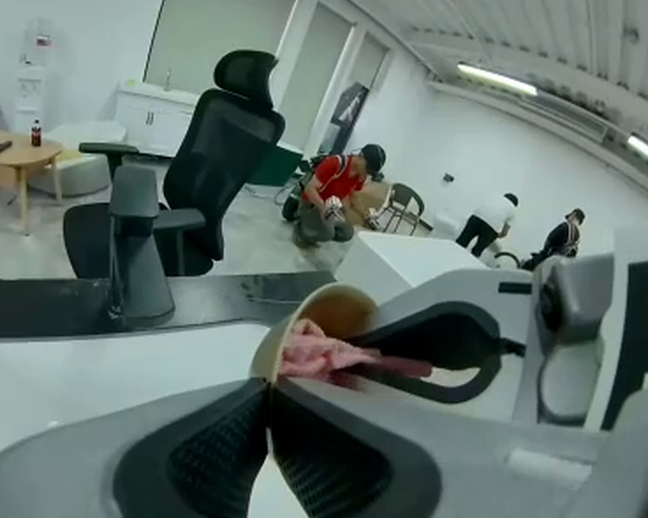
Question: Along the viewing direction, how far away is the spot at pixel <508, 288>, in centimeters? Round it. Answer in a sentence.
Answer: The spot at pixel <508, 288> sits 12 cm from the camera.

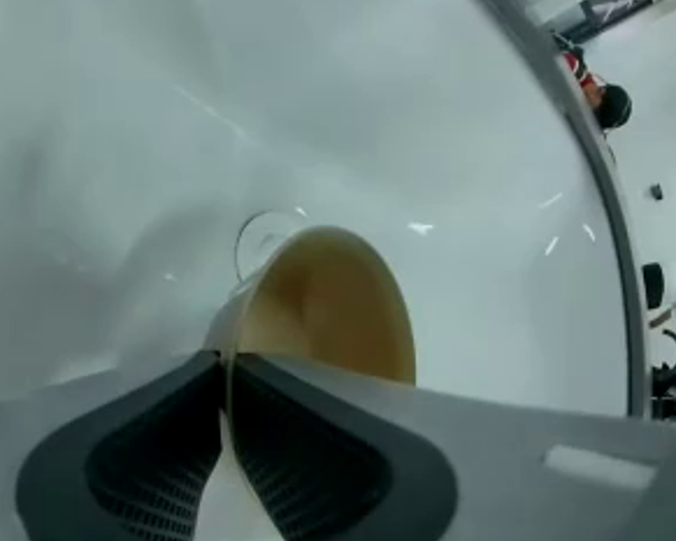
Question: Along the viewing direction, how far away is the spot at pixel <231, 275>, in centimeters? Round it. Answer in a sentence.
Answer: The spot at pixel <231, 275> sits 18 cm from the camera.

